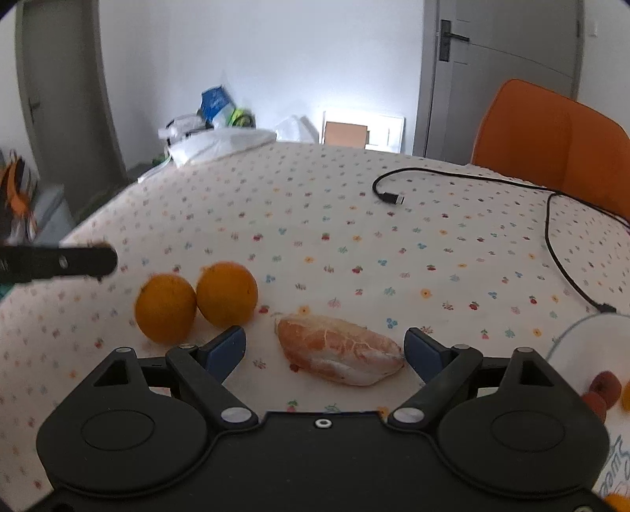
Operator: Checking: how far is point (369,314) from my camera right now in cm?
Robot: 18.0
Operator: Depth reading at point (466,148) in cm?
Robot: 137.7
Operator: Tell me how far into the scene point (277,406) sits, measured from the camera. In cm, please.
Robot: 13.5
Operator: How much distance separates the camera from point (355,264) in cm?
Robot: 21.7
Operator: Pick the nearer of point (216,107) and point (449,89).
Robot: point (449,89)
